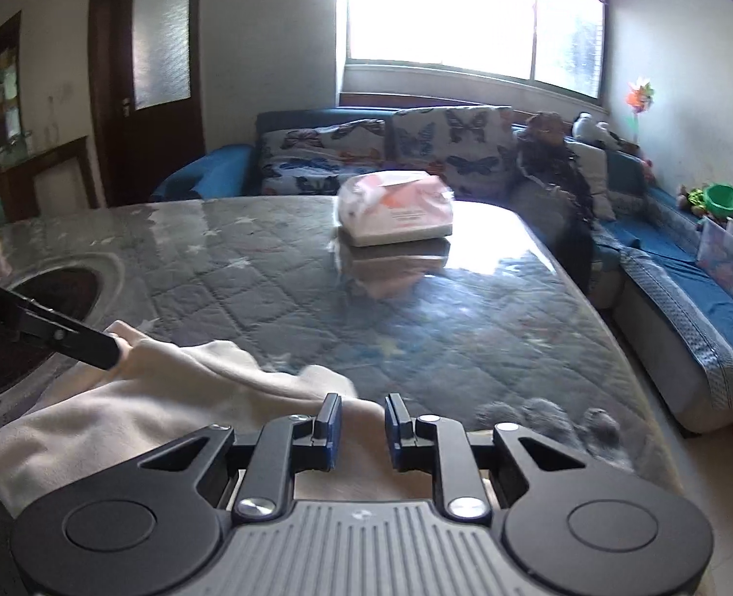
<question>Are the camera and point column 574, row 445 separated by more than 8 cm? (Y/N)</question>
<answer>Y</answer>
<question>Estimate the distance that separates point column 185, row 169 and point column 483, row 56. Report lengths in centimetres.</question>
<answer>About 220.8 cm</answer>
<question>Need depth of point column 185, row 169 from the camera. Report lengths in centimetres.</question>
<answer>About 125.8 cm</answer>
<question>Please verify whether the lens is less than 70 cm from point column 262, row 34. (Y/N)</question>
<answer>N</answer>
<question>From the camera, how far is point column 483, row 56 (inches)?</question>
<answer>About 83.8 in</answer>
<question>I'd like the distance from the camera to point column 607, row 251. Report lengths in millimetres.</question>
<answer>About 1250 mm</answer>
